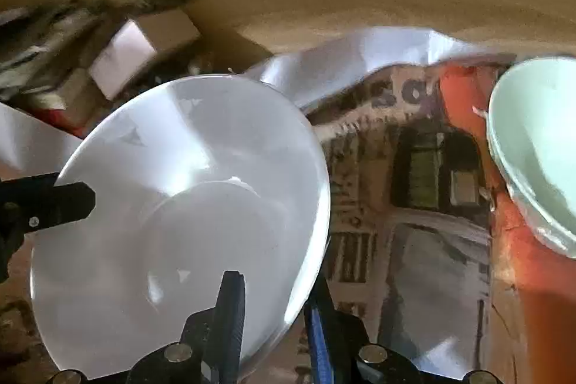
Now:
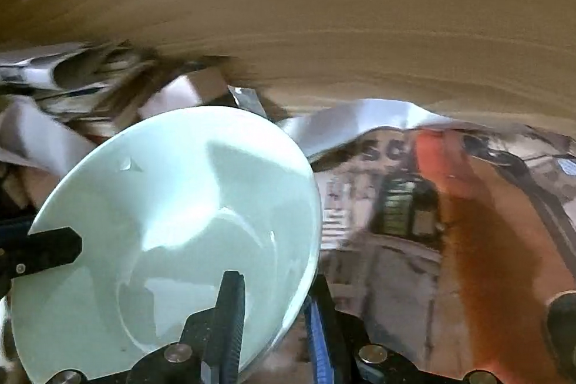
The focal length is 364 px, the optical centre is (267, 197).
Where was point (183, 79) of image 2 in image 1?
[134, 26]
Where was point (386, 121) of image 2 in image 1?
[399, 56]
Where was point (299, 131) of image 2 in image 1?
[287, 75]
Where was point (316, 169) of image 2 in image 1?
[315, 122]
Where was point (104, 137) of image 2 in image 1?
[51, 110]
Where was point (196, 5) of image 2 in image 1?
out of view
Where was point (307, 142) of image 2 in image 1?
[299, 88]
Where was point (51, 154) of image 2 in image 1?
out of view
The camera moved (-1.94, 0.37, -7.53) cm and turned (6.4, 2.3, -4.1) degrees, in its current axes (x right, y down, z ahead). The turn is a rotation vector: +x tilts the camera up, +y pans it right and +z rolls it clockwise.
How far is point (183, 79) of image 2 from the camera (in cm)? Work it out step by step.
Match in image 1: (134, 26)
Lens distortion: too large to triangulate
Depth ≈ 30.2 cm
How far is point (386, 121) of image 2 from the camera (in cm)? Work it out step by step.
Match in image 1: (399, 56)
Lens distortion: too large to triangulate
Depth ≈ 33.7 cm
